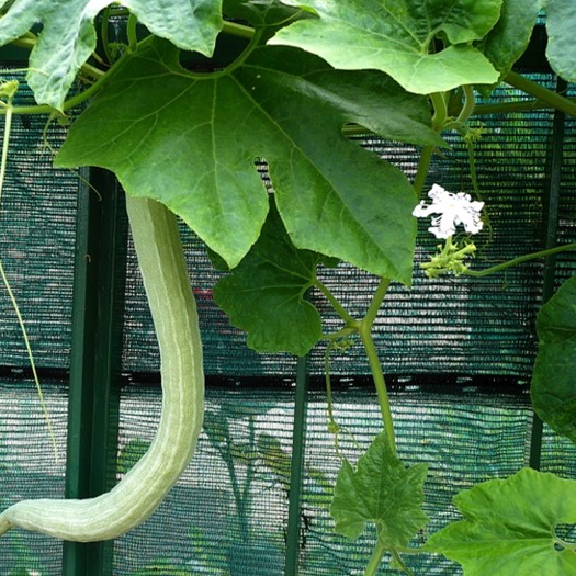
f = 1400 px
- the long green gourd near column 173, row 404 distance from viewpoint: 1083 millimeters
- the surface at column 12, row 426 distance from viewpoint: 1265 millimeters
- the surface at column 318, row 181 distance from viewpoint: 1001 millimeters
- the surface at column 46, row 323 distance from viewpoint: 1254 millimeters
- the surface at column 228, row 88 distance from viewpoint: 1040 millimeters
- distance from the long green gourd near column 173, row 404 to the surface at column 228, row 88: 249 millimeters
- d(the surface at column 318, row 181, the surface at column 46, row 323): 358 millimeters
